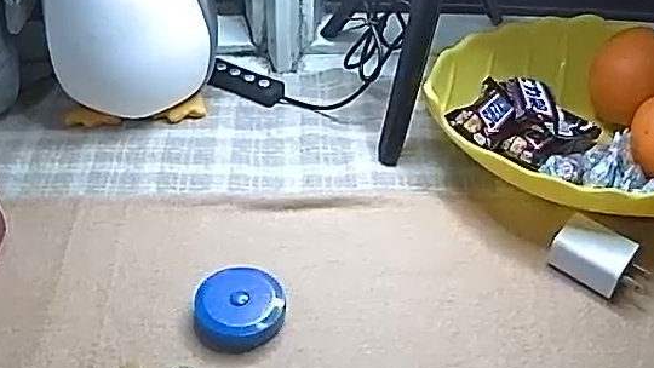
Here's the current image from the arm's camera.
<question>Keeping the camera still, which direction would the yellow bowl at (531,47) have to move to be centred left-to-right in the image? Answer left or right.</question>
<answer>Left.</answer>
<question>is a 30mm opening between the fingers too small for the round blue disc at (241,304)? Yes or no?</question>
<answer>Yes.</answer>
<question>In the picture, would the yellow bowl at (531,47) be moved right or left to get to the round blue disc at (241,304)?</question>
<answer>Left.</answer>
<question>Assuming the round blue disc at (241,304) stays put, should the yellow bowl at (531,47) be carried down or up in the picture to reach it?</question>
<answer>Down.</answer>
